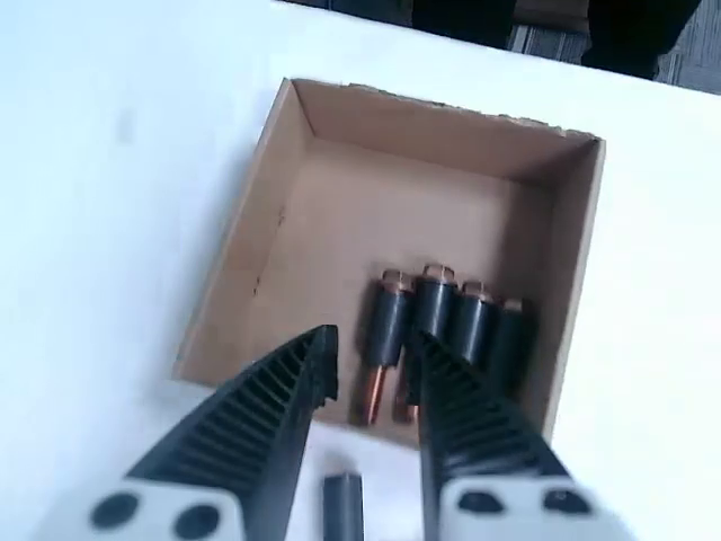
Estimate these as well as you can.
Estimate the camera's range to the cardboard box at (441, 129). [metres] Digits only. 0.249
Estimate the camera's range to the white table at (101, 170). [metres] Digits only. 0.298
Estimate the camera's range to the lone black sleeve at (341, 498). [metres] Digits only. 0.220
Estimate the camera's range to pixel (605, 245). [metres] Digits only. 0.261
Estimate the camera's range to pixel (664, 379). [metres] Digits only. 0.239
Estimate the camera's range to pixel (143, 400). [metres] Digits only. 0.256
